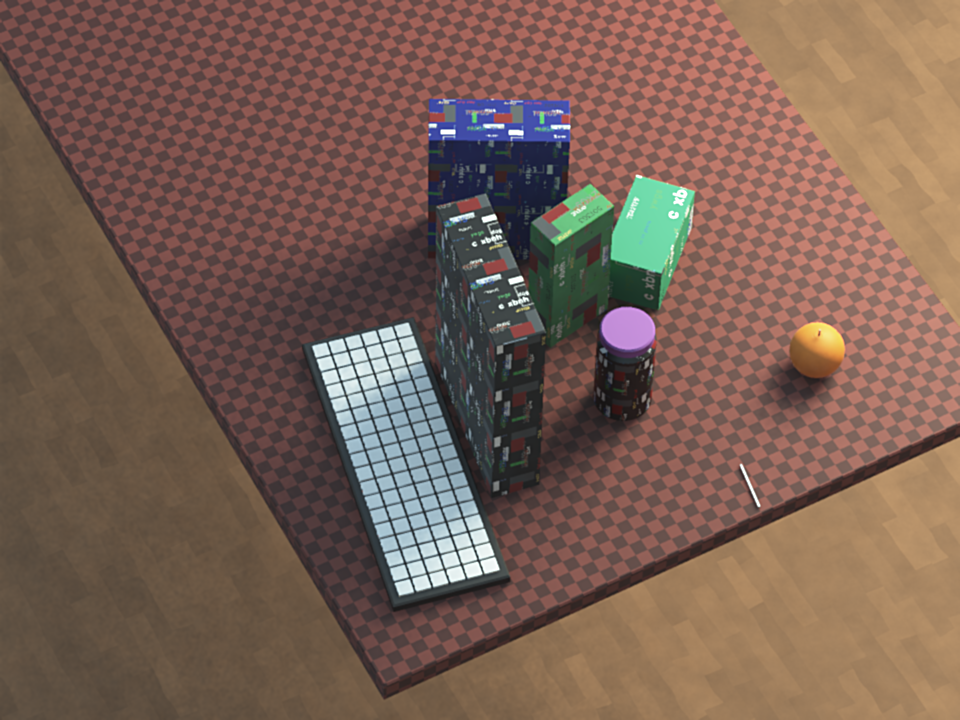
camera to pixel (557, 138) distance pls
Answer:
Approximately 4.07 metres.
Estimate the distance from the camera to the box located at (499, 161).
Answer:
Approximately 4.10 metres.
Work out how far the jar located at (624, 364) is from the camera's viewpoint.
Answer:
Approximately 4.02 metres.
